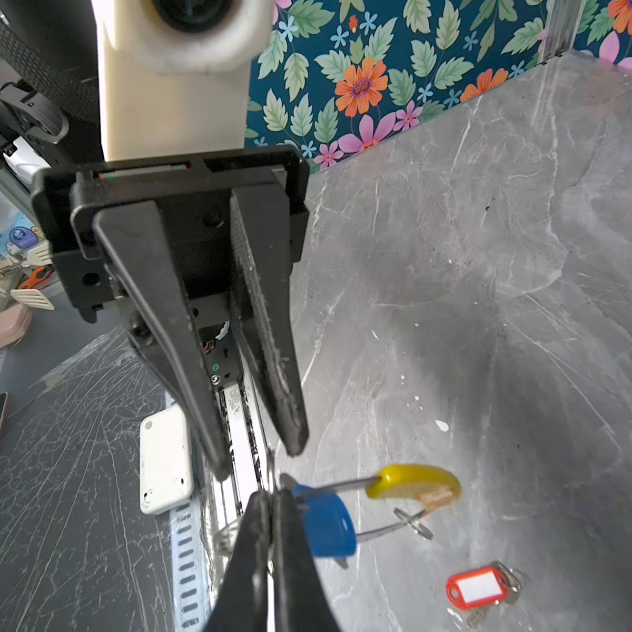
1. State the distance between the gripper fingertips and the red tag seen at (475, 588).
0.314 m from the fingertips.
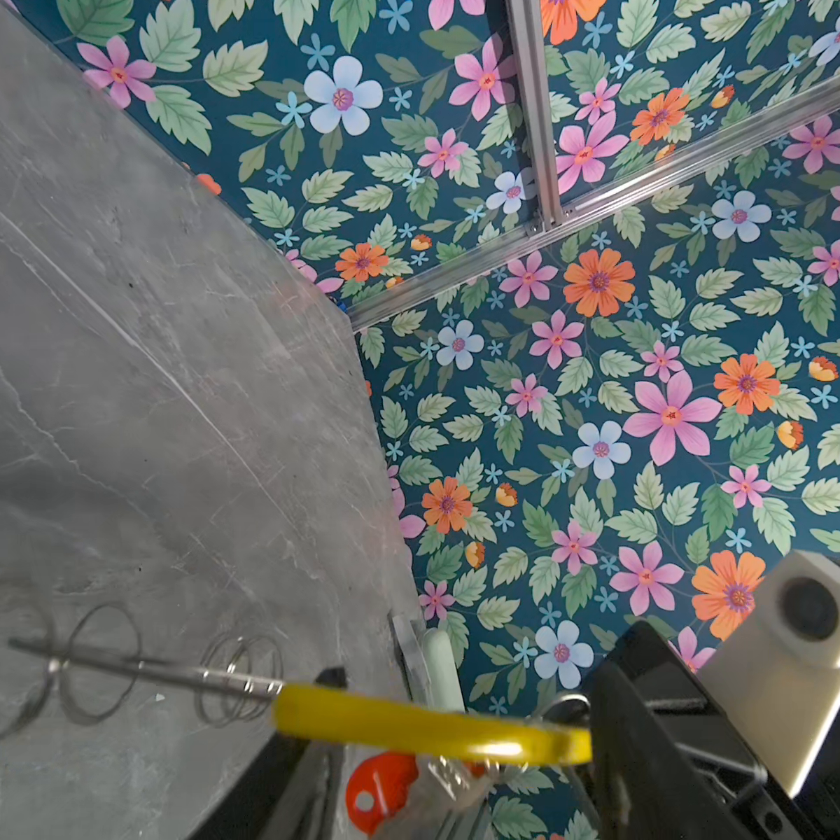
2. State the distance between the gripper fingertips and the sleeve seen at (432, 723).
0.025 m from the fingertips.
